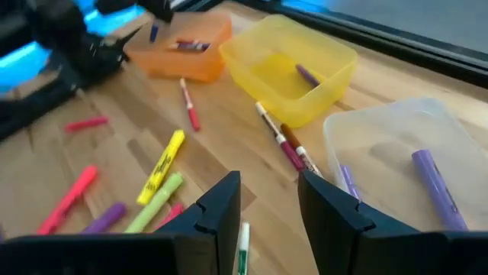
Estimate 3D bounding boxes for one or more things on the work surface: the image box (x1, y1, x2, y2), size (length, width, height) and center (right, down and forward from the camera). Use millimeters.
- yellow highlighter: [137, 130, 185, 205]; [118, 16, 17]; [-112, 41, 353] mm

